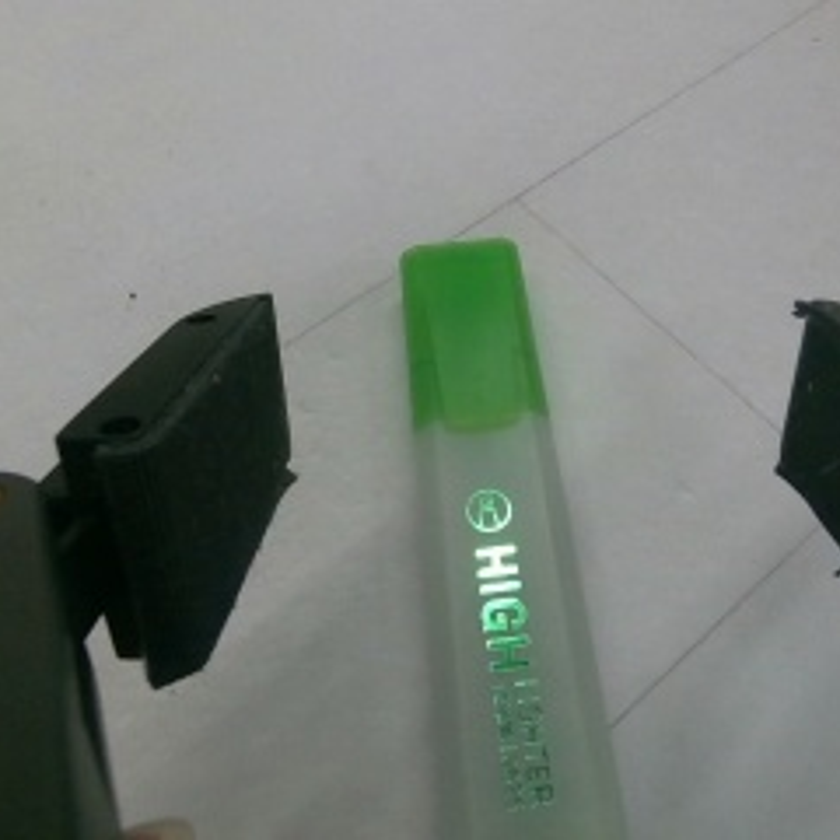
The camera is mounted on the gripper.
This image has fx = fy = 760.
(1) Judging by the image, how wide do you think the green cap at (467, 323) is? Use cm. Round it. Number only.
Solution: 2
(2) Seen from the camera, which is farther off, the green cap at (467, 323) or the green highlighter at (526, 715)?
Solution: green cap
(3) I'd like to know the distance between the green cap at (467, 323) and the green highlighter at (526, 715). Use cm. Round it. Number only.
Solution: 7
